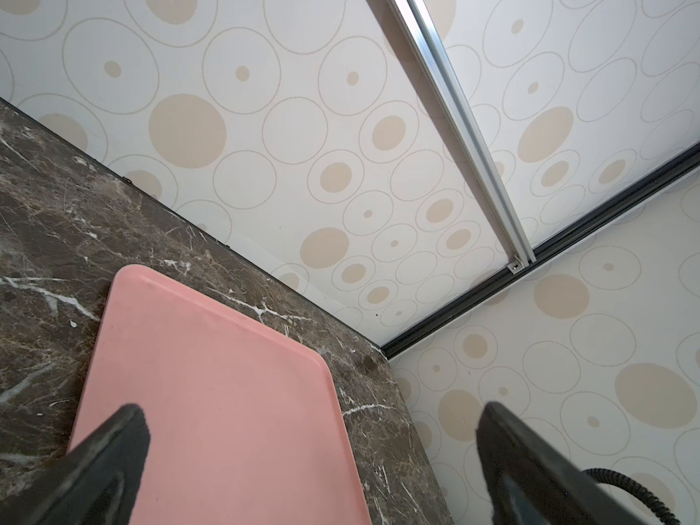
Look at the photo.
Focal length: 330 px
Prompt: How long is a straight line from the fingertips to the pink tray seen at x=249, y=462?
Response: ~31.2 cm

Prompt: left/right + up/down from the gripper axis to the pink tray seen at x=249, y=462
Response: left: 6.0 cm, down: 26.7 cm

